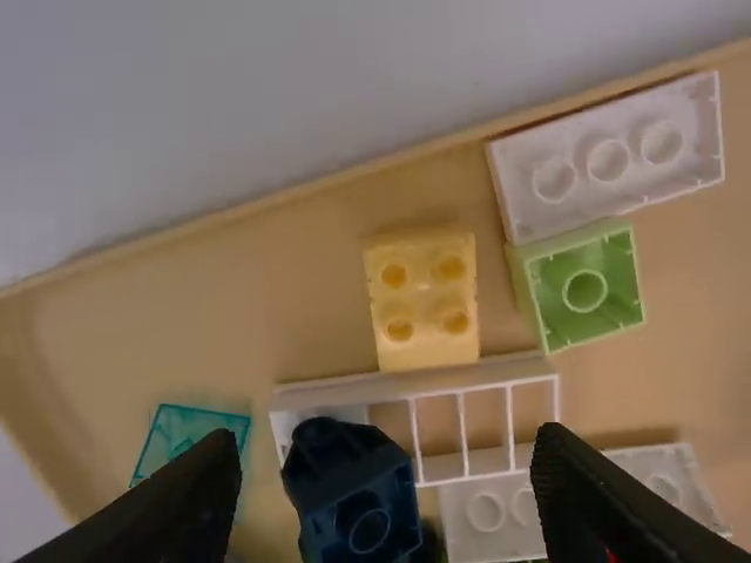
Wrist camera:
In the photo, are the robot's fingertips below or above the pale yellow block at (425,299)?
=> Below
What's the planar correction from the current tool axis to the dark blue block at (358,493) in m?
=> Left by 0.008 m / down by 0.036 m
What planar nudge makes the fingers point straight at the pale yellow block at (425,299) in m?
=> Right by 0.011 m / up by 0.008 m
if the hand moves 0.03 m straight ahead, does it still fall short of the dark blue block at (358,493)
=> No
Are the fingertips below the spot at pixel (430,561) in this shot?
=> No
